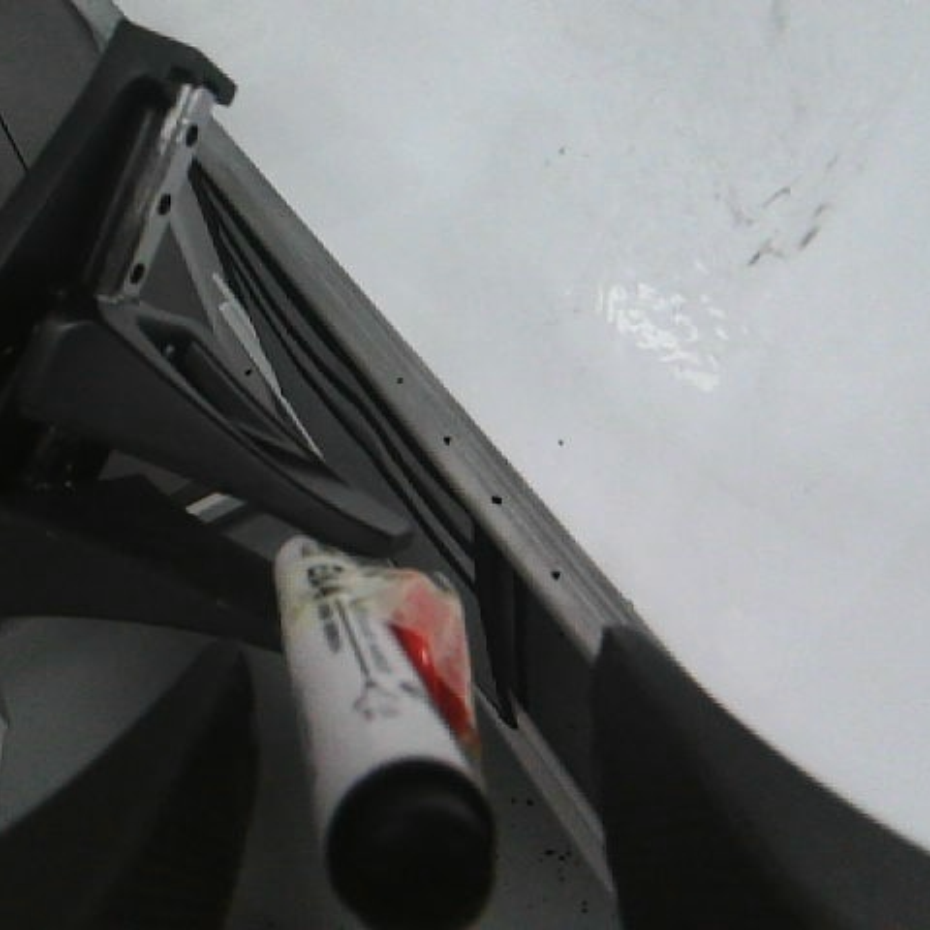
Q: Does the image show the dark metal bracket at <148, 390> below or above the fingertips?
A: above
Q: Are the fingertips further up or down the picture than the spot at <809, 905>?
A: up
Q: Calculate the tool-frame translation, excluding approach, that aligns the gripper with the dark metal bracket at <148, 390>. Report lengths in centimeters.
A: 4.8 left, 2.2 up
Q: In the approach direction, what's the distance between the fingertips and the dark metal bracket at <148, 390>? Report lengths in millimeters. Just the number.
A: 61
